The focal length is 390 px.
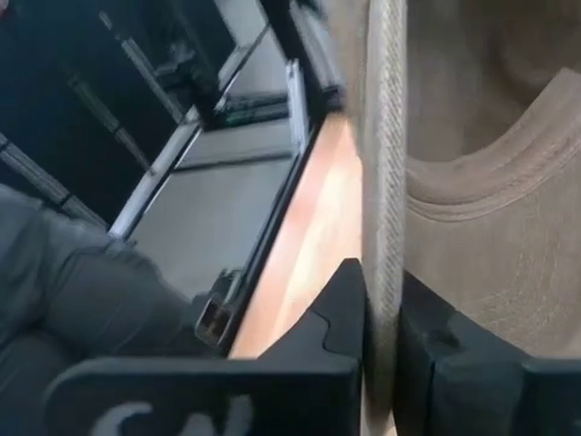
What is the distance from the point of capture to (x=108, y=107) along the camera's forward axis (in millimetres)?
2776

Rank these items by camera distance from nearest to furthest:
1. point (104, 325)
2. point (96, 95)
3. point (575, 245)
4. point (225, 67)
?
point (575, 245)
point (104, 325)
point (96, 95)
point (225, 67)

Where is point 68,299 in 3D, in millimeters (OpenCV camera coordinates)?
(-368, 136, 689)

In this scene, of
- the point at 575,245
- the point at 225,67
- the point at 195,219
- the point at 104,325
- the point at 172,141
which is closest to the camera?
the point at 575,245

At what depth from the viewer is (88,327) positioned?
69.2cm

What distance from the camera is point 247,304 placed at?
1.657 feet

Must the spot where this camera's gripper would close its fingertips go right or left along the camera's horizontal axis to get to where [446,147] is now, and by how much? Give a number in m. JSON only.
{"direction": "right", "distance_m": 0.046}

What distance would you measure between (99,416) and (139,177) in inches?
124.42

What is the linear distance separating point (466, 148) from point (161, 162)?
3076 millimetres

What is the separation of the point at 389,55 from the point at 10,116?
2.732 metres

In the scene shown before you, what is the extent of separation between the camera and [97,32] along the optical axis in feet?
8.811

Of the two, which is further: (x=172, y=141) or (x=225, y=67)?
(x=225, y=67)

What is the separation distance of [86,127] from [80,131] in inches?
2.09

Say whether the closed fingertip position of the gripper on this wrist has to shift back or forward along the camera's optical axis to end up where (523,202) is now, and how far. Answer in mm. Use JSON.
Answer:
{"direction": "forward", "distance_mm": 49}

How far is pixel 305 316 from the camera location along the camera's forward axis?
7.3cm

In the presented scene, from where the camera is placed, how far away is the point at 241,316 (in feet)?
1.619

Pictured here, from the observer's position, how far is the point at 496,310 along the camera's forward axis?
15.6 centimetres

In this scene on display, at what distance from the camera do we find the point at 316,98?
72.5 centimetres

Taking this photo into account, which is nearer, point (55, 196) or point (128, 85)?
point (55, 196)

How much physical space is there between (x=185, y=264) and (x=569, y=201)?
2.081m

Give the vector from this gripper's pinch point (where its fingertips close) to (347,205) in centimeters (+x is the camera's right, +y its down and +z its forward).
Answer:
(6.1, -3.6, 44.3)

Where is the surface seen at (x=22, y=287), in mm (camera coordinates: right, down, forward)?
(-420, 110, 657)

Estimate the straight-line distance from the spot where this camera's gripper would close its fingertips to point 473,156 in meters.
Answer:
0.091

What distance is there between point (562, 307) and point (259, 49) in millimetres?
4298

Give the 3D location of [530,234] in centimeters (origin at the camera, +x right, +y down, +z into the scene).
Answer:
(10.2, 0.7, 15.7)

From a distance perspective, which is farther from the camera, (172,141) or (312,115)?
(172,141)

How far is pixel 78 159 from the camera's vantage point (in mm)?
2602
